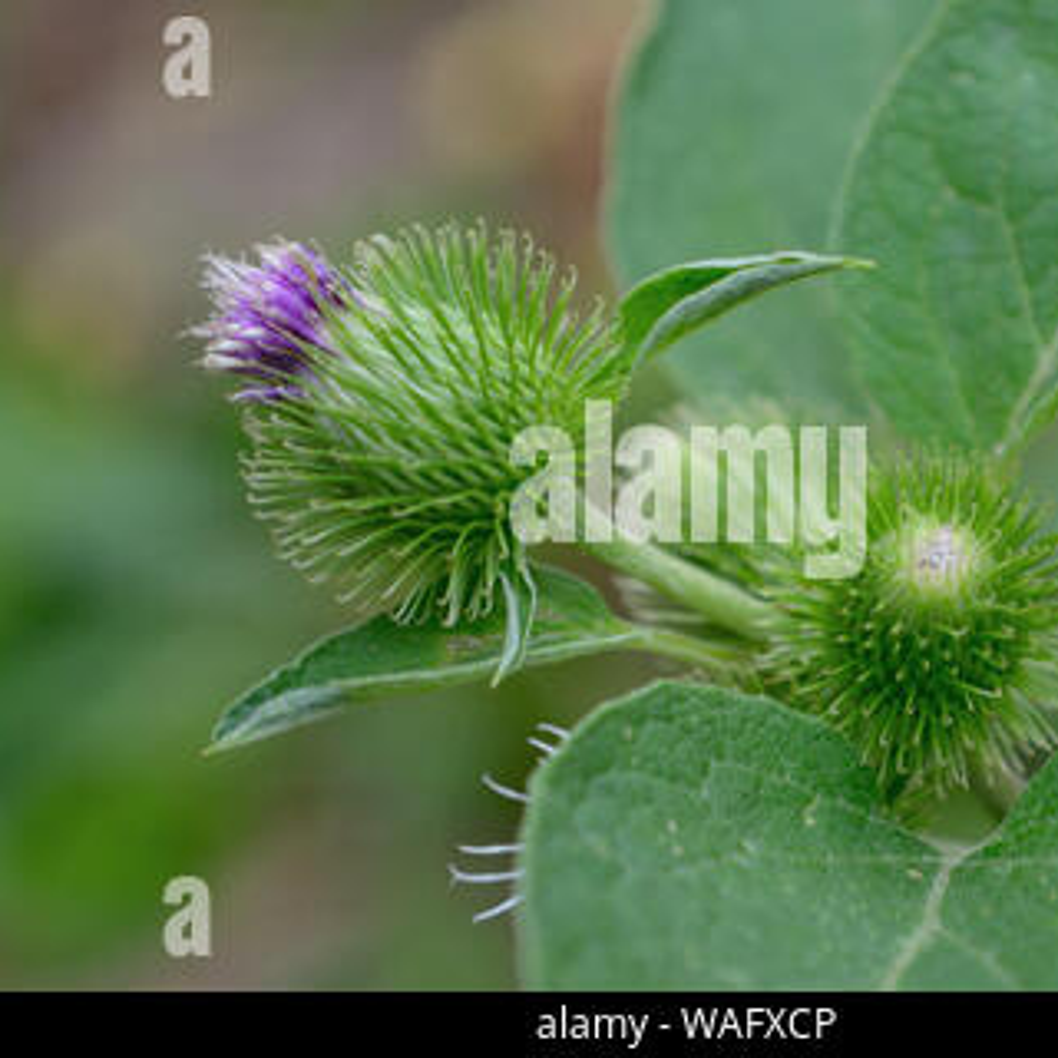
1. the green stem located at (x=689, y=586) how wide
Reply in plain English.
Looks like 0.1 inches.
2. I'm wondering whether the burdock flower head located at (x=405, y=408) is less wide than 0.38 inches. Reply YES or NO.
NO
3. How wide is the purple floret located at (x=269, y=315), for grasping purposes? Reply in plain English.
I'd put it at 0.4 inches.
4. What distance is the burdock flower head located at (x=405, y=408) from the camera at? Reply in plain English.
It's roughly 6.1 inches from the lens.
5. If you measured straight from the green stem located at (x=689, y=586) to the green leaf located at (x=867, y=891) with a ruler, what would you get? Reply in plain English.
It's about 1.1 inches.
